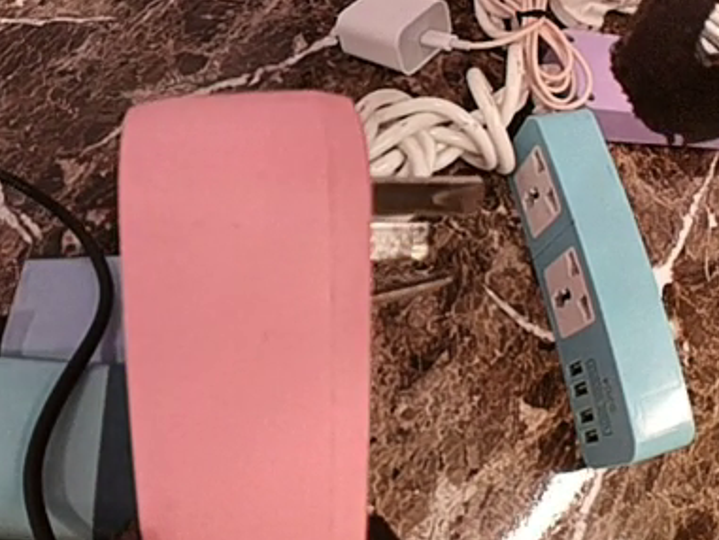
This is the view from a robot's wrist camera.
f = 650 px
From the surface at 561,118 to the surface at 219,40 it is eighteen centimetres.
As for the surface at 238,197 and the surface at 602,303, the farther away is the surface at 602,303.
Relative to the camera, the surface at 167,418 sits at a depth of seven centimetres.
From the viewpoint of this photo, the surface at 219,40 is thirty-two centimetres away.
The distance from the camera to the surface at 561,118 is twenty-eight centimetres.
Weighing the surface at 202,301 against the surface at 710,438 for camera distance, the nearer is the surface at 202,301.
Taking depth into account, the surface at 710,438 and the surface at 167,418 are thirty centimetres apart.
